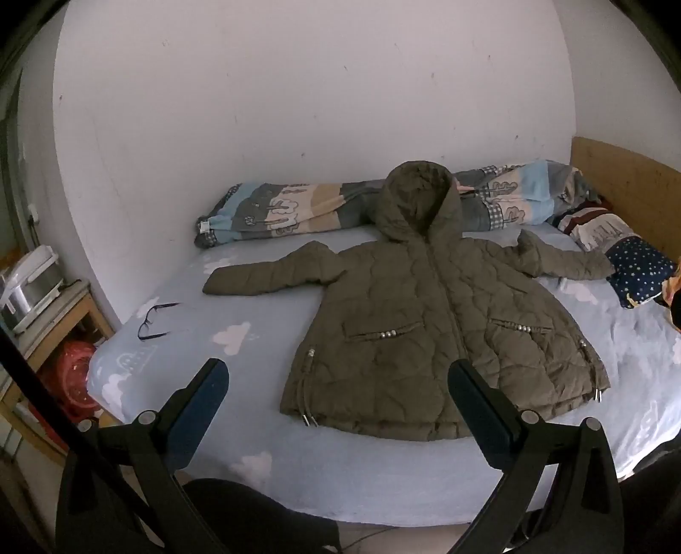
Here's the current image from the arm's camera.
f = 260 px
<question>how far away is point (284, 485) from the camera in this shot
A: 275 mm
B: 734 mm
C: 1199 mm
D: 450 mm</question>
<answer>A</answer>
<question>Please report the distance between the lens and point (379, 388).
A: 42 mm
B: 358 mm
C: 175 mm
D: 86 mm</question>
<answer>B</answer>
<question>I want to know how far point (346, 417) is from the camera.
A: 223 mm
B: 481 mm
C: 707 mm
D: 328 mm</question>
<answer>D</answer>
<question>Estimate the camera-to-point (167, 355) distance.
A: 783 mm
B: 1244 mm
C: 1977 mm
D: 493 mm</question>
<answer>D</answer>
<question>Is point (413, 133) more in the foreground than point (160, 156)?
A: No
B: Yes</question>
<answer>A</answer>
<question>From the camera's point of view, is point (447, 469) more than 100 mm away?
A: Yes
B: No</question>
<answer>A</answer>
